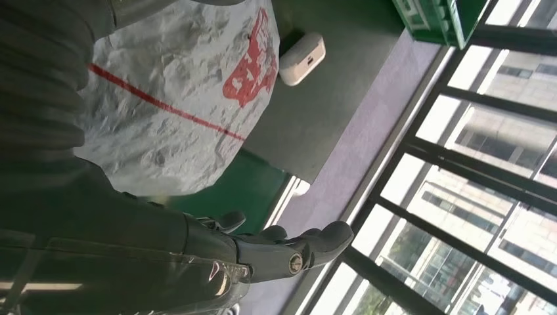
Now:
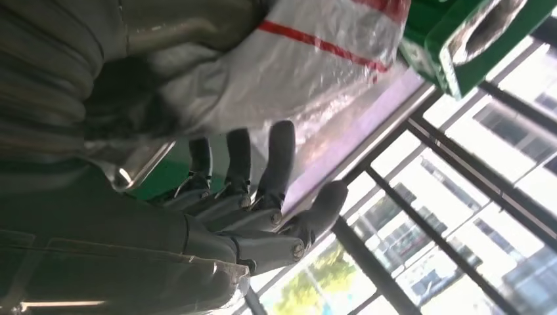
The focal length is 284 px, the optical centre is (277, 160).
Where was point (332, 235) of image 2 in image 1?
[365, 280]
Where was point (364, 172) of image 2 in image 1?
[376, 205]
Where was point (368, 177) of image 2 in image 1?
[382, 209]
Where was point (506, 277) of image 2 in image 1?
out of view
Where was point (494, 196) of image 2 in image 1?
[517, 195]
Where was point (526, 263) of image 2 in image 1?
out of view
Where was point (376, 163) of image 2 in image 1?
[386, 193]
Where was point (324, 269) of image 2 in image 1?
out of view
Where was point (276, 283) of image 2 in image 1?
out of view
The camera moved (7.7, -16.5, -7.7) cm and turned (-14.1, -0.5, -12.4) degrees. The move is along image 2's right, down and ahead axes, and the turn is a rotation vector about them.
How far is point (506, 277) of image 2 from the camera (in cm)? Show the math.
Same point in image 1: out of view, so can't triangulate
Depth by eye ≈ 229.6 cm
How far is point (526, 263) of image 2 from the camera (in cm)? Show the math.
Same point in image 1: out of view, so can't triangulate
Depth by eye ≈ 226.0 cm
